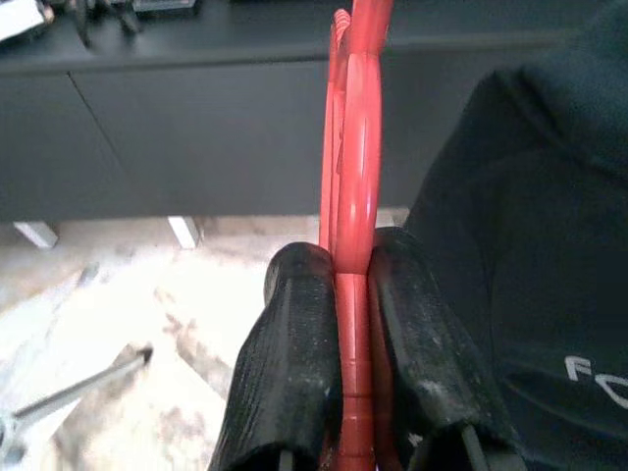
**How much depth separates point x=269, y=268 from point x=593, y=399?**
That's about 17.4 centimetres.

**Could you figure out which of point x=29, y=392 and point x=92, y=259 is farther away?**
Point x=92, y=259 is the more distant one.

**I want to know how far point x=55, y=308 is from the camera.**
93.3 centimetres, roughly.

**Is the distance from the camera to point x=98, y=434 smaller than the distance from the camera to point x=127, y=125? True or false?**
false

